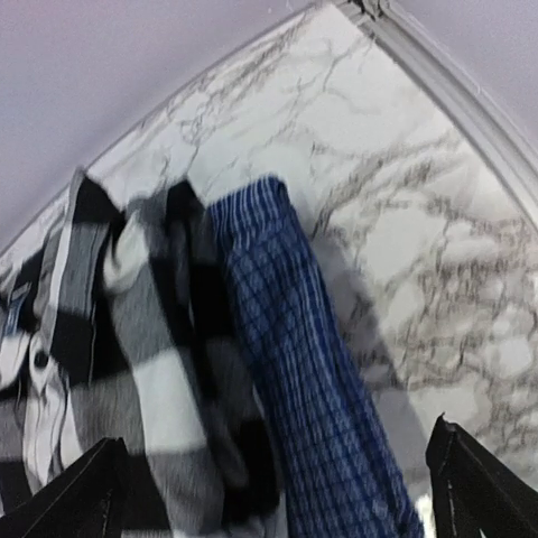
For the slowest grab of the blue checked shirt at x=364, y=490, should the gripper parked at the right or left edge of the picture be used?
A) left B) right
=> A) left
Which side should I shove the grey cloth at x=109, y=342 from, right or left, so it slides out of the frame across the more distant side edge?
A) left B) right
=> A) left
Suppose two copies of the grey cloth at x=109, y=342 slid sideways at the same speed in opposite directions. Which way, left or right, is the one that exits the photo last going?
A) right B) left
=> A) right
